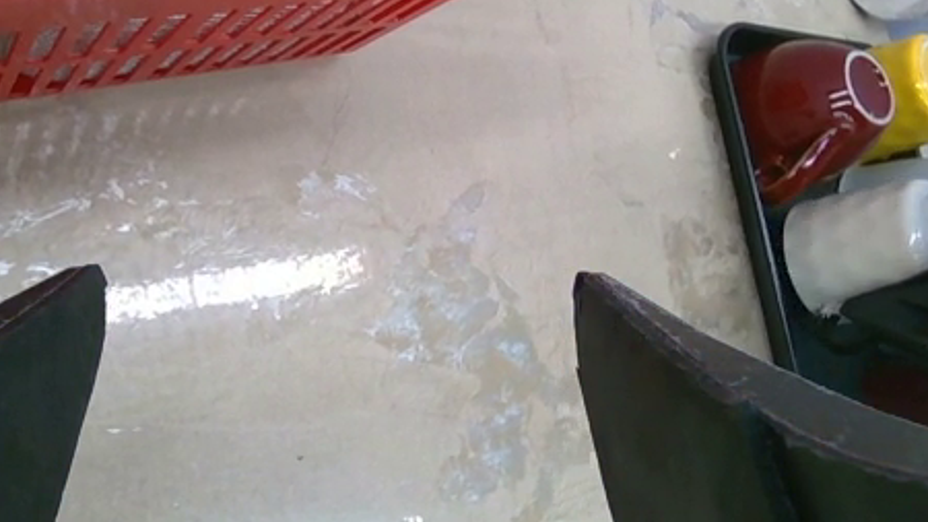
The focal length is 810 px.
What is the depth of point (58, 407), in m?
0.124
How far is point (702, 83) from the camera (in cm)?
60.3
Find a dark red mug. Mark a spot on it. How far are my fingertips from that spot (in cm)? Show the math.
Where the fingertips would meet: pixel (335, 286), depth ≈ 14.8 cm
Dark red mug: pixel (813, 95), depth ≈ 56.1 cm
Ahead = object depth - fingertip depth = 56.1 - 14.8 = 41.3 cm
Right of the fingertips ≈ 31.3 cm
Down from the fingertips ≈ -6.5 cm
Straight-line distance = √(ahead² + right² + down²) = √(41.3² + 31.3² + (-6.5)²) = 52.2 cm
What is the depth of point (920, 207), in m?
0.509
